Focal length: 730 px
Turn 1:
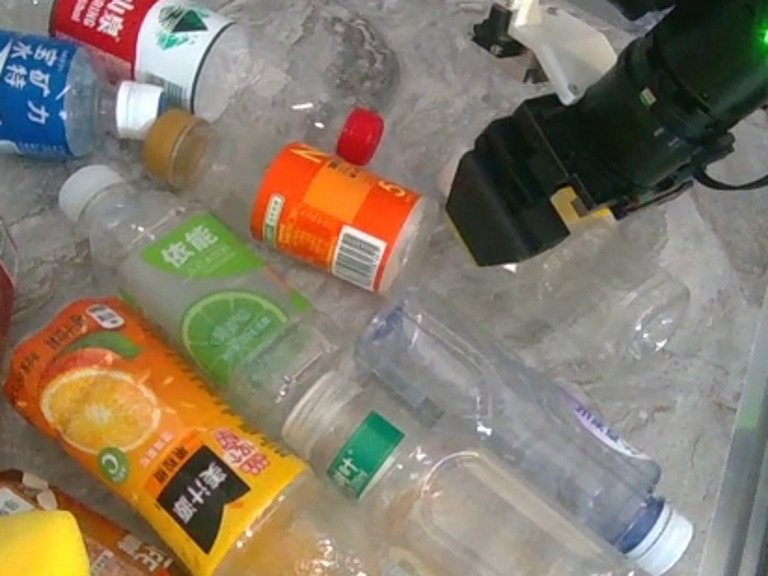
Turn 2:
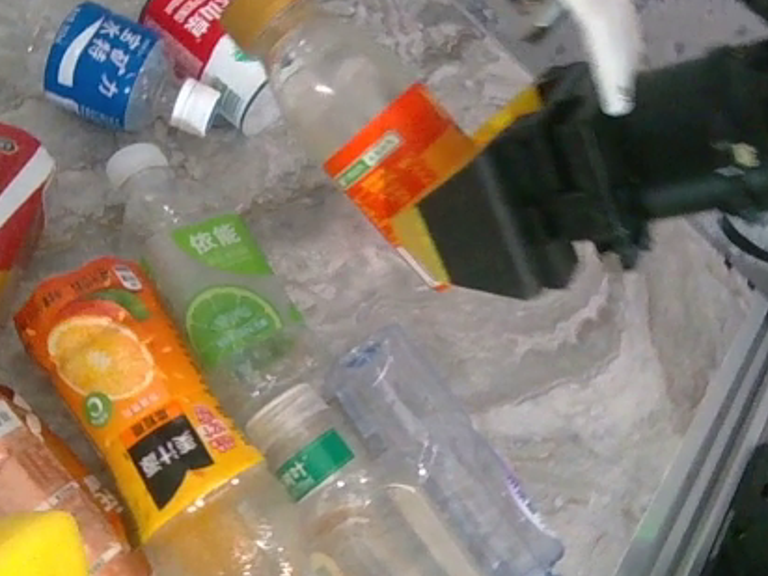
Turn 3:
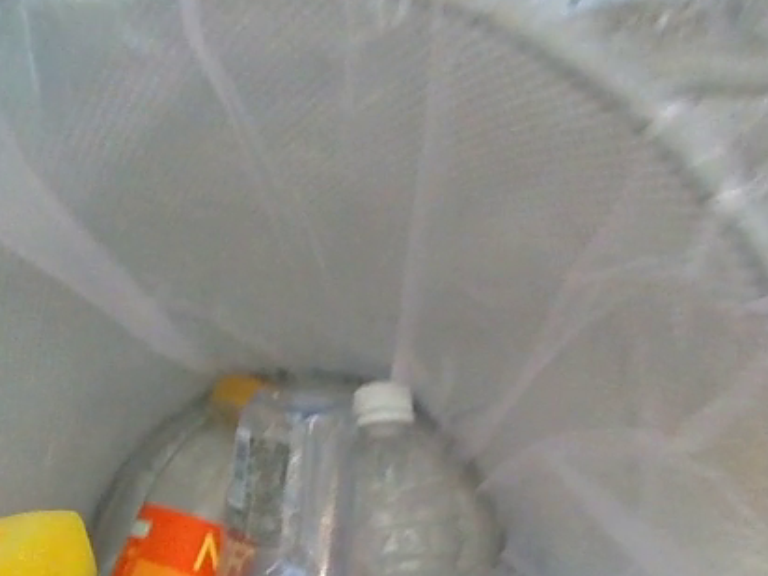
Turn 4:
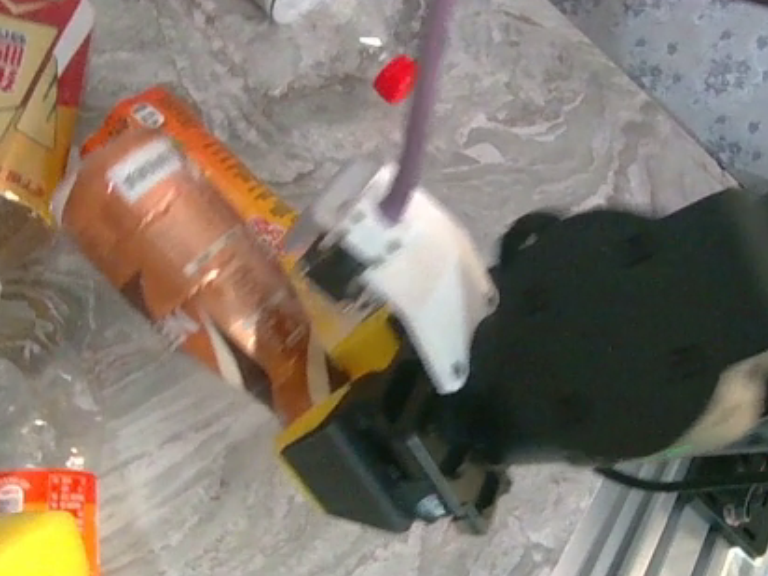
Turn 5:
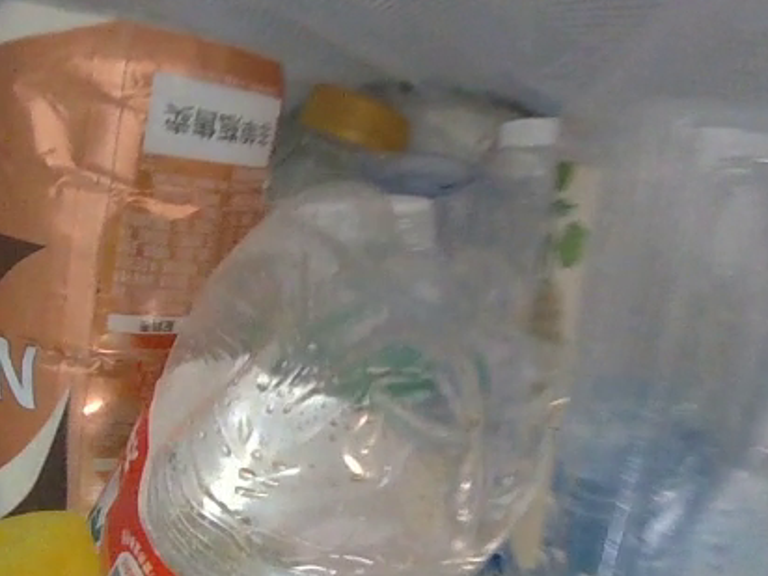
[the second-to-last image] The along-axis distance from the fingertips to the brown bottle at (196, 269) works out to 7 in.
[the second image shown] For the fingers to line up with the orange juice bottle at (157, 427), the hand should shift 5 in left.
